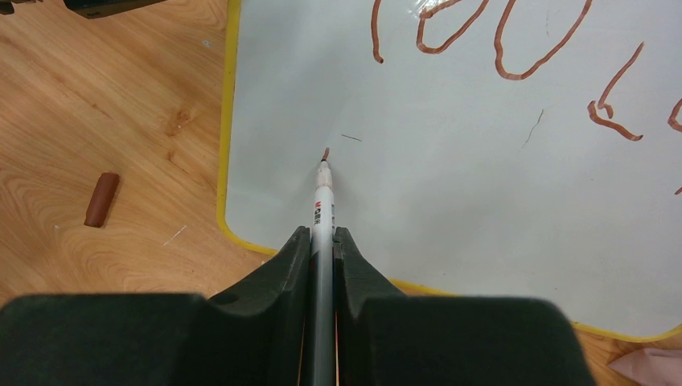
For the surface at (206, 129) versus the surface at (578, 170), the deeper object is the surface at (206, 129).
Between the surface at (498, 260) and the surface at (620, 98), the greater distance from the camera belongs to the surface at (498, 260).
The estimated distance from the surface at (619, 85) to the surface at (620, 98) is 0.007m.
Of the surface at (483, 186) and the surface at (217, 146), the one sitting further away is the surface at (217, 146).
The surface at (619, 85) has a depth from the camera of 0.155m.
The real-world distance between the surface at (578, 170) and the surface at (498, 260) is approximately 0.078m.
